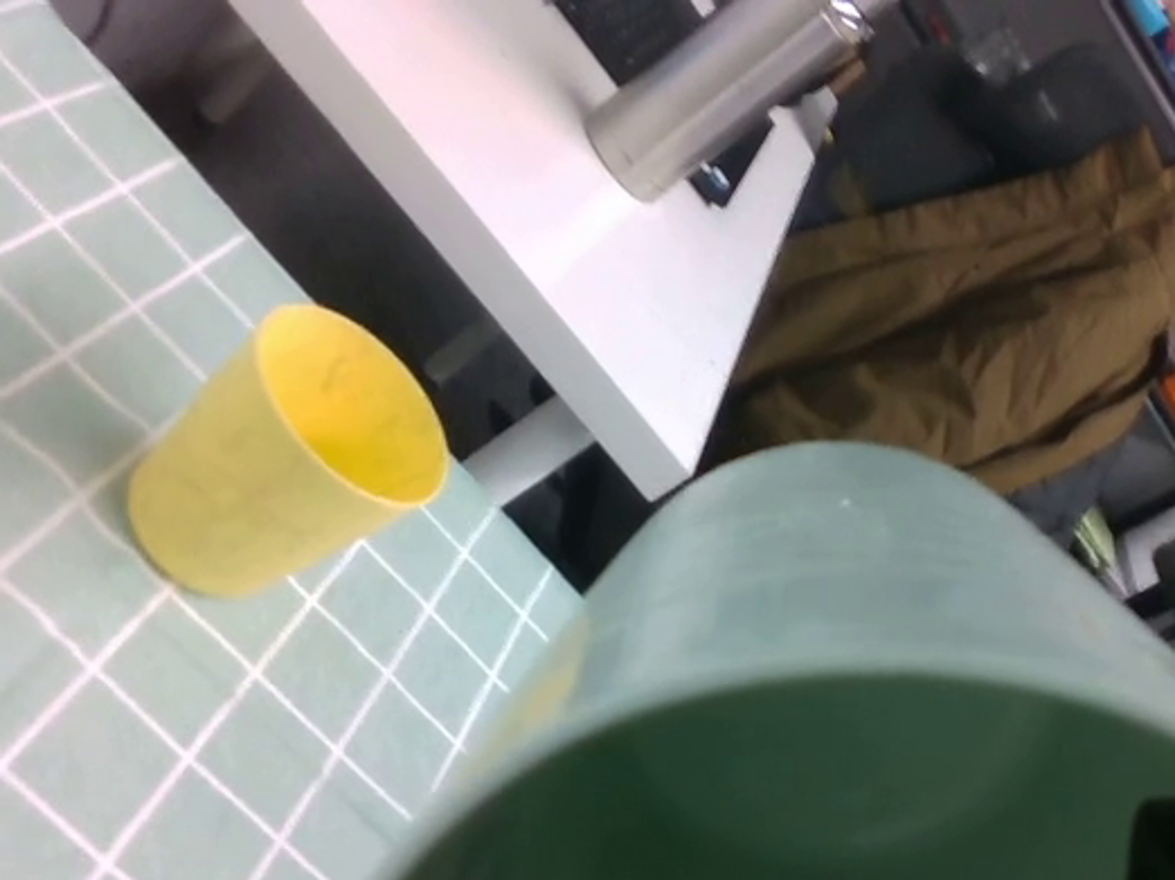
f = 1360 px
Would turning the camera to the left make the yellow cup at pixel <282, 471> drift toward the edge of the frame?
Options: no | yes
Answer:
no
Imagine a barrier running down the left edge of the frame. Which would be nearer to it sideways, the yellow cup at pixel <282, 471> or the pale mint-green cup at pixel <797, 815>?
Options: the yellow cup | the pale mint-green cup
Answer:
the yellow cup
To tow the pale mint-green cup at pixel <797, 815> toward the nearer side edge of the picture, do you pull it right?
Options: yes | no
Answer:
yes
